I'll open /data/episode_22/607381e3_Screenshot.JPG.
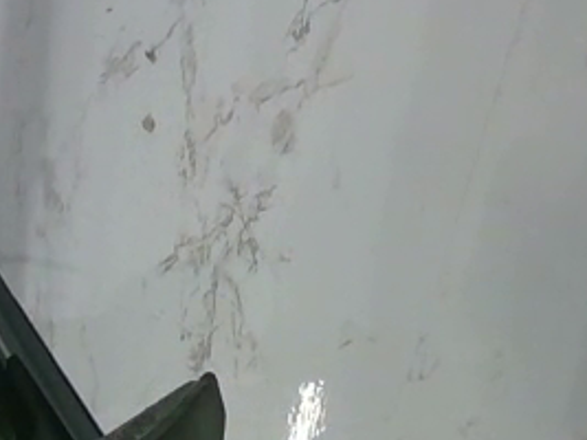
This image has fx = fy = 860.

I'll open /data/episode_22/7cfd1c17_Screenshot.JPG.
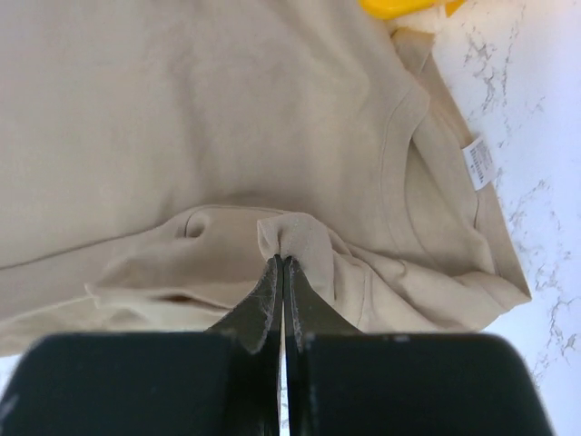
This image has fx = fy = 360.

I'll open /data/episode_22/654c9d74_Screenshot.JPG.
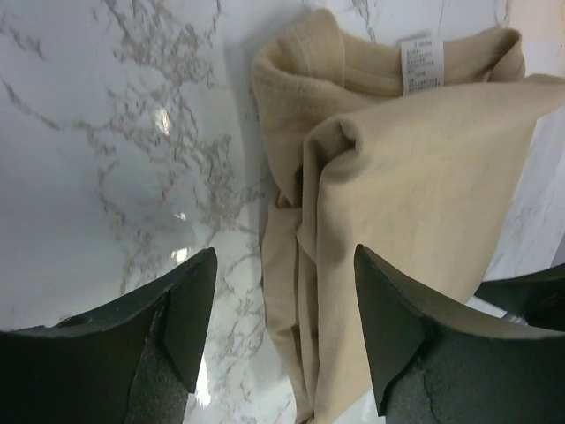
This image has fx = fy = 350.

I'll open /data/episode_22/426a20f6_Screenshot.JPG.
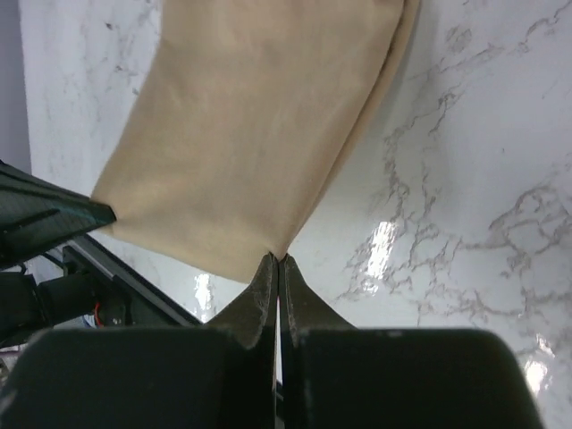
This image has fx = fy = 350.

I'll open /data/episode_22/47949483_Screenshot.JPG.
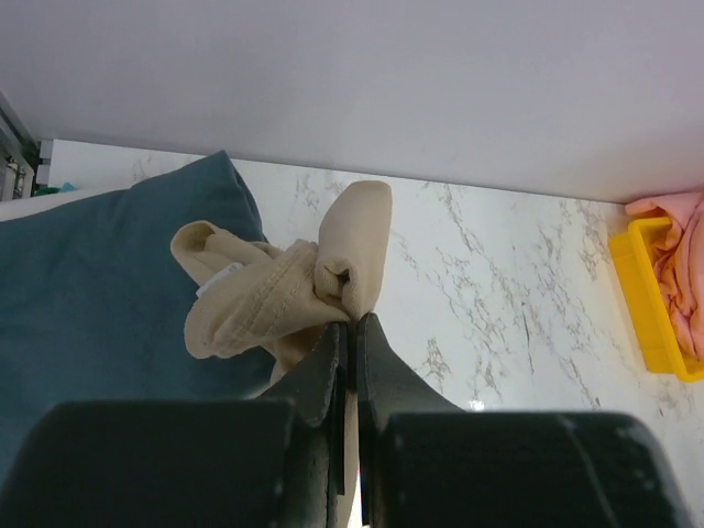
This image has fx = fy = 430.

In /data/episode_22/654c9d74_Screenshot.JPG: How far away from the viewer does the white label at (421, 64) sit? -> 19.7 cm
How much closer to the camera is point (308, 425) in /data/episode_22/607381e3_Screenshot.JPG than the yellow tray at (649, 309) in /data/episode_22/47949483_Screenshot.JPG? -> 39.1 cm
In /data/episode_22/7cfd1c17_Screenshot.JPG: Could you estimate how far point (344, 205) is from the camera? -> 26.5 cm
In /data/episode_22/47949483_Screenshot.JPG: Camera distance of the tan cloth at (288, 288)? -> 13.9 cm
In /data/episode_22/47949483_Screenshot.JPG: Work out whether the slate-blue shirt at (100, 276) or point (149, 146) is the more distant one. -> point (149, 146)
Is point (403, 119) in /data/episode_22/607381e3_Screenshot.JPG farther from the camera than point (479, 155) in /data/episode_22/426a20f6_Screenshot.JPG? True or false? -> true
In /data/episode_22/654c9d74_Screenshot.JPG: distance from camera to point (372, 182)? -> 14.9 cm
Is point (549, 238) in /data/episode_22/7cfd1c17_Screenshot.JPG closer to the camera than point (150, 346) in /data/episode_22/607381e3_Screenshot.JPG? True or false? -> true
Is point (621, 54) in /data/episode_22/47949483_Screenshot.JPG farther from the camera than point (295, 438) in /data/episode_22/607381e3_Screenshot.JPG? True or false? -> true
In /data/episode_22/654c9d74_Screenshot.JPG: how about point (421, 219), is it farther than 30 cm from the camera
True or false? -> false
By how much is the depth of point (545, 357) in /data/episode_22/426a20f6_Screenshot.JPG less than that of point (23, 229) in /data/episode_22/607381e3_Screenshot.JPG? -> 28.7 cm
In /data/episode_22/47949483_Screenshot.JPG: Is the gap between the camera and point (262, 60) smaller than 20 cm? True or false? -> false
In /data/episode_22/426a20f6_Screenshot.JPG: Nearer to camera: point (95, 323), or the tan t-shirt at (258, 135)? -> the tan t-shirt at (258, 135)
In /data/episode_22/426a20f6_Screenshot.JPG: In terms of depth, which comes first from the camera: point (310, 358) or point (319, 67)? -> point (310, 358)
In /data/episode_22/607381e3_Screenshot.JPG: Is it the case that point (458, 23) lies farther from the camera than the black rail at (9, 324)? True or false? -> false
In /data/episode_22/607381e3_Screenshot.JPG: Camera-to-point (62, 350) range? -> 42.3 cm
